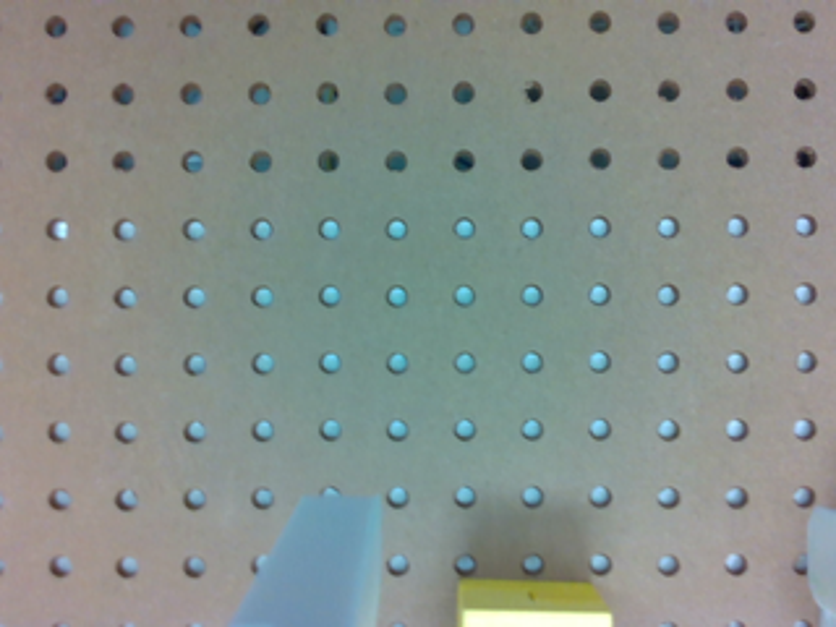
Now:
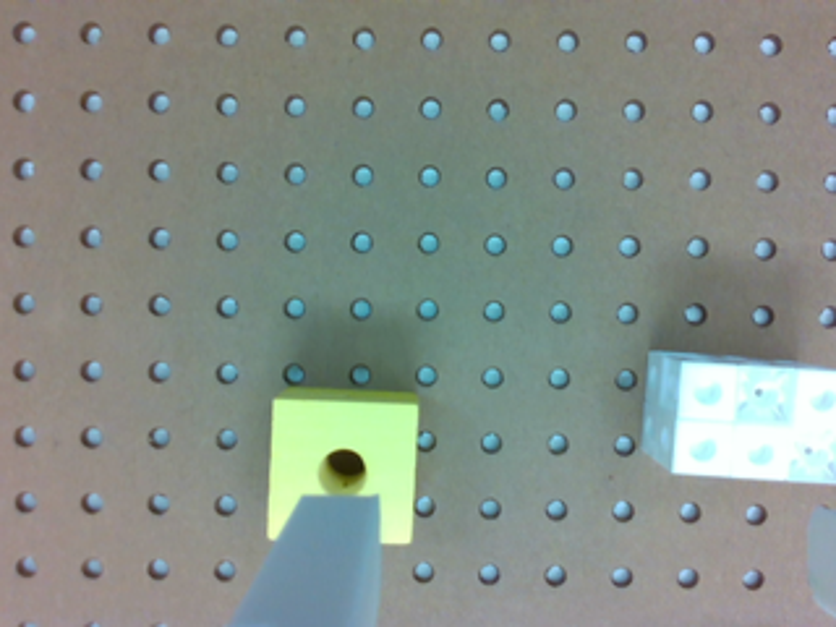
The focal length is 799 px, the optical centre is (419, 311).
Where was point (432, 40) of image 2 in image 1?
[598, 227]
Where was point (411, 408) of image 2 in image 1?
[604, 617]
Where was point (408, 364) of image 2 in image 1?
[582, 552]
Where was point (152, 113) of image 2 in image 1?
[322, 306]
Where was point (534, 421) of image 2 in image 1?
[712, 609]
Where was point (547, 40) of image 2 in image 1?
[716, 225]
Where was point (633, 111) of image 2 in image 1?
[803, 292]
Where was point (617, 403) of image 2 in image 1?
[795, 588]
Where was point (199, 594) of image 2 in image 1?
out of view
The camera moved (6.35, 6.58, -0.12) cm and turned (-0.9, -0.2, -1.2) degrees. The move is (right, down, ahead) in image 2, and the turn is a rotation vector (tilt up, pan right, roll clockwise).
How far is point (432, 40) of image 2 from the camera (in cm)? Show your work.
Match in image 1: (598, 227)
Lens distortion: small
Corrected for the turn = (598, 227) rotated by (0.9, 0.2, 1.2) degrees = (603, 218)
Shift in y = 218 − 40 = 178 px
Pixels from centre = 218 − 311 = -93 px
Depth = (focal length × move down − pixels from centre × move ahead) ÷ shift = (799 × 6.58 − (-93) × (-0.12)) ÷ 178 = (5257.42 − 11.16) ÷ 178 = 5246.26 ÷ 178 = 29.5 cm
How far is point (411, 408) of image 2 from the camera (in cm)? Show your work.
Match in image 1: (604, 617)
Lens distortion: small
Corrected for the turn = (604, 617) rotated by (0.9, 0.2, 1.2) degrees = (600, 607)
Shift in y = 607 − 408 = 199 px
Pixels from centre = 607 − 311 = 296 px
Depth = (focal length × move down − pixels from centre × move ahead) ÷ shift = (799 × 6.58 − 296 × (-0.12)) ÷ 199 = (5257.42 − (-35.52)) ÷ 199 = 5292.94 ÷ 199 = 26.6 cm
